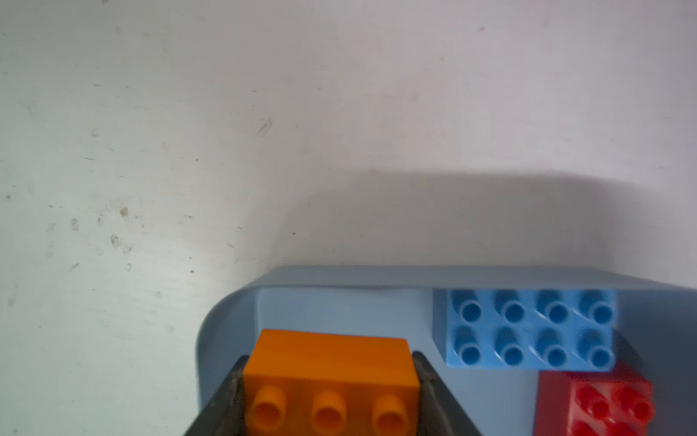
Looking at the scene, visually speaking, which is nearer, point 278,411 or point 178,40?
point 278,411

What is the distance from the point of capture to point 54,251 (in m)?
0.141

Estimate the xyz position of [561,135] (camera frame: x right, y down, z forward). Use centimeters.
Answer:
(9.1, -3.3, 12.9)

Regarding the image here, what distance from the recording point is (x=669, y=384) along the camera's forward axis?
0.128m

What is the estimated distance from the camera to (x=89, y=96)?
0.128m

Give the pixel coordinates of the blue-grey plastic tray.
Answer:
(370, 276)

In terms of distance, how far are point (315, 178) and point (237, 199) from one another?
38mm

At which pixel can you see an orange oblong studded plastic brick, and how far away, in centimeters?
[329,396], 7.7 centimeters

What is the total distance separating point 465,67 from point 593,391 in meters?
0.135

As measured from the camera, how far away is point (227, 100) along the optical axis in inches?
5.03

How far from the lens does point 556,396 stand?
0.138m

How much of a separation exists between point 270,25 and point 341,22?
0.101 feet

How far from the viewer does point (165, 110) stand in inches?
5.06

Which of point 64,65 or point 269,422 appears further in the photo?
point 64,65

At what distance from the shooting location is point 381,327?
14.5 centimetres

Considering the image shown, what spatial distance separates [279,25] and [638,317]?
19.6 centimetres

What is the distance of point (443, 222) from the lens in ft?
0.447

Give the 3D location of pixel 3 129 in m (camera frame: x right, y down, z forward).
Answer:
(-0.168, -0.040, 0.131)

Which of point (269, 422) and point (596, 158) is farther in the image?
point (596, 158)
